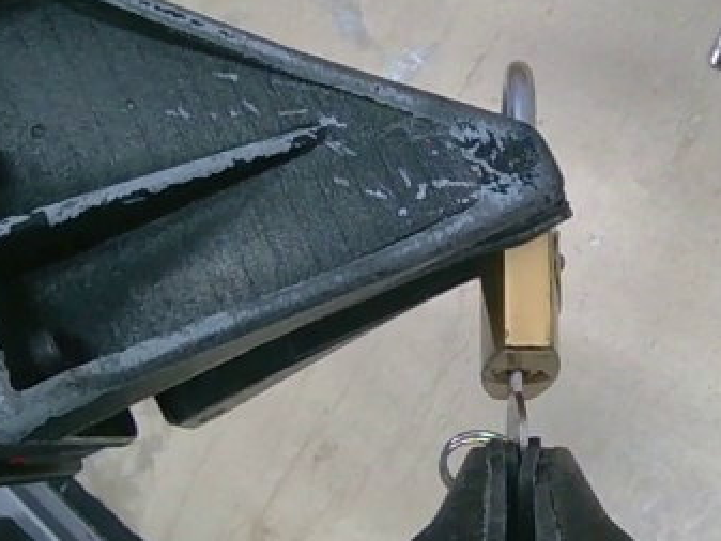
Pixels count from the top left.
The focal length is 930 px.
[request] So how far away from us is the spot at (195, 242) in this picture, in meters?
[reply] About 0.137 m.
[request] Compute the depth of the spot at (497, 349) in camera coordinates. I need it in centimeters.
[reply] About 14.1 cm.
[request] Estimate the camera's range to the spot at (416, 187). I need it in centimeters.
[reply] About 13.6 cm.
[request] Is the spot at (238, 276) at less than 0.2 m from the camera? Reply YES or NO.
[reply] YES.
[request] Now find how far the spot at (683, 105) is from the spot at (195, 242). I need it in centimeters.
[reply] About 19.7 cm.
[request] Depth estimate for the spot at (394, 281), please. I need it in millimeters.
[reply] About 135 mm.
